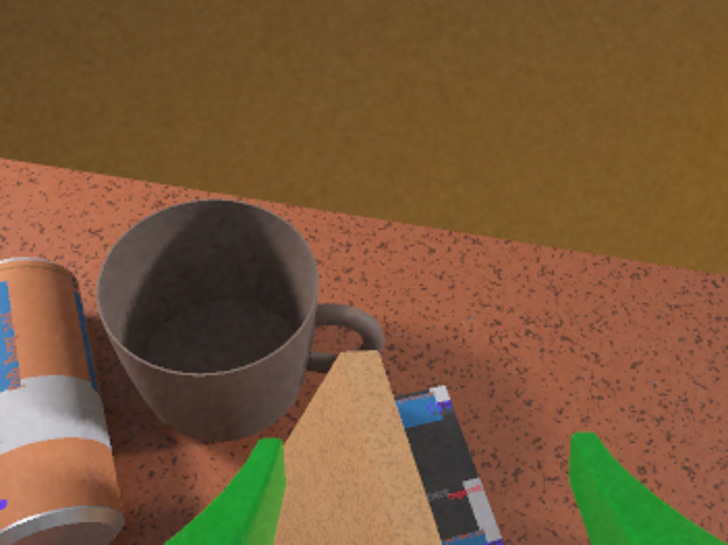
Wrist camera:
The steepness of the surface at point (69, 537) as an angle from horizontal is 90 deg.
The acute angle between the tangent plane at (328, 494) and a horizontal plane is 72 deg.
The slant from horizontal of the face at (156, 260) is 86 deg.
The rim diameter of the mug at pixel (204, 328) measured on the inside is 9.1 cm.
